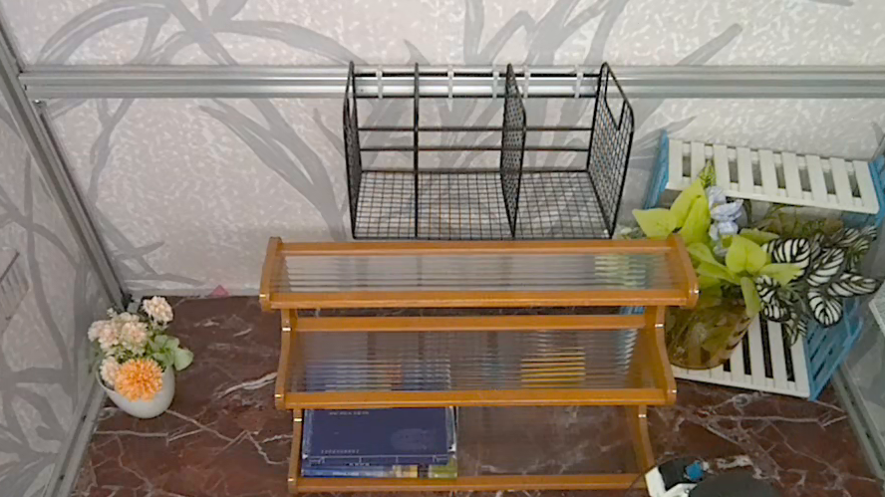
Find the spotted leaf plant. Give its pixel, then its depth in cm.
(830, 276), 89.9 cm
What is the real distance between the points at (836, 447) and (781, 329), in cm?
25.4
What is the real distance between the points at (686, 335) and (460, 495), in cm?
43.2
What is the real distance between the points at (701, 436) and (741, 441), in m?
0.056
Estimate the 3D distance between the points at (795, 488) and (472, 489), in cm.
44.1
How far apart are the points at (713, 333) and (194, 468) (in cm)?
79.1
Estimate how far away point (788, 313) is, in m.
0.893
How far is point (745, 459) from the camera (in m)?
1.035
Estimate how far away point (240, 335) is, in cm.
118.4
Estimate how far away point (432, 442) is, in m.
0.996
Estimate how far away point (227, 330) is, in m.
1.193
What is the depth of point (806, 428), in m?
1.064
